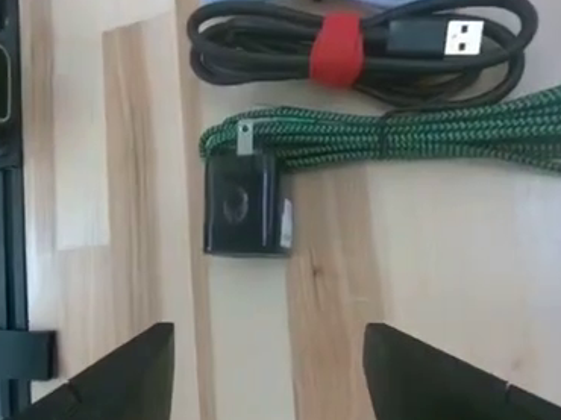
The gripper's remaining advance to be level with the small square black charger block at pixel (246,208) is 9 cm.
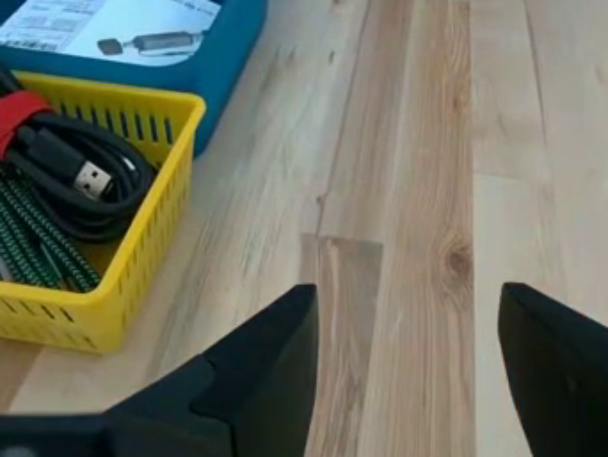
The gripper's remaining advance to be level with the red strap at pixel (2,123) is 12 cm.
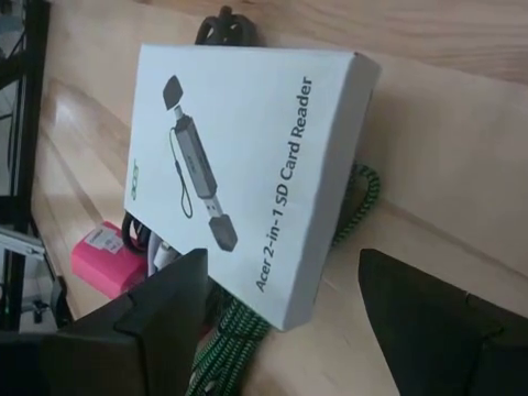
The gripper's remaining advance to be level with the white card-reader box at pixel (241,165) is 2 cm.
